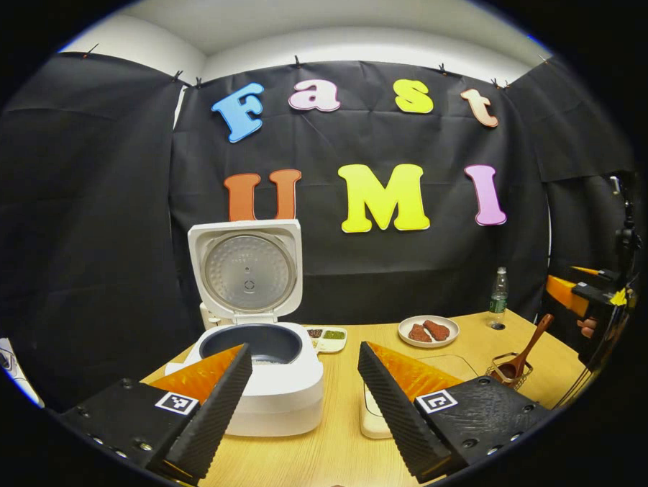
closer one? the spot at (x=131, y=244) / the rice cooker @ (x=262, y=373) the rice cooker @ (x=262, y=373)
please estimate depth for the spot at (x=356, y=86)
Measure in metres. 0.777 metres
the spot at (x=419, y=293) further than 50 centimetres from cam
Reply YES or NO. YES
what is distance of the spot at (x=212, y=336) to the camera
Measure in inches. 14.9 inches
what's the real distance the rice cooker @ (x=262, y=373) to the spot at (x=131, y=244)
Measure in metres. 0.767 metres
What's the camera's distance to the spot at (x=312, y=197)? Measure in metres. 0.835 metres
